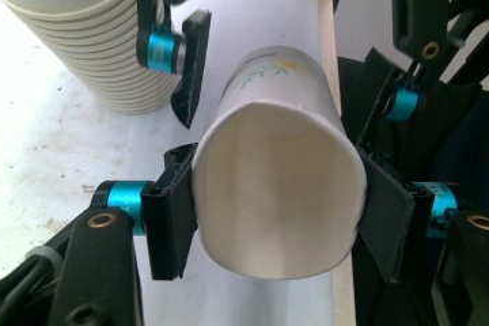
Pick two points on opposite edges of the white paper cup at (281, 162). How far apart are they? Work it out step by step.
Real span ≈ 4.7 cm
Opposite edges: (193, 162), (360, 162)
Span in pixels = 360 − 193 = 167 px
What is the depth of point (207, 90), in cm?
22.3
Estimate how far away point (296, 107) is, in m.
0.075
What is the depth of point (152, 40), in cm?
10.5
